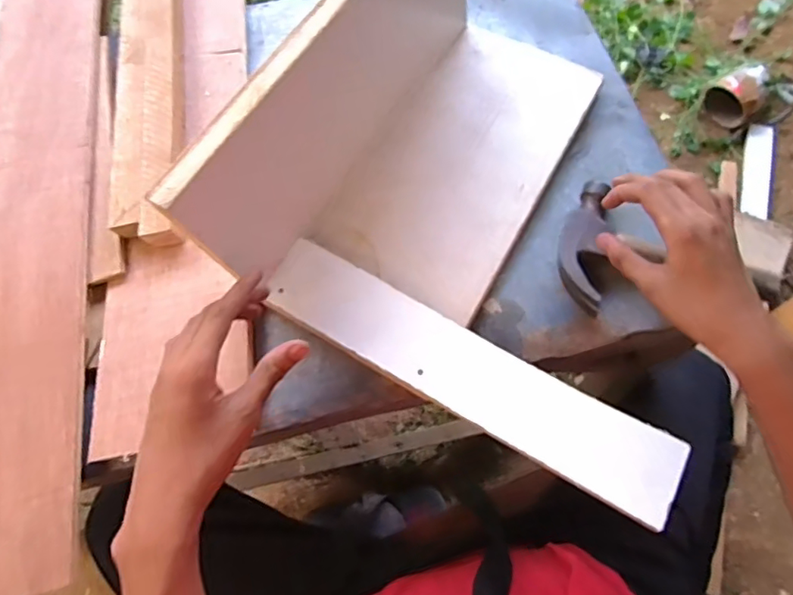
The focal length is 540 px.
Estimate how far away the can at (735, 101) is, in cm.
120.8
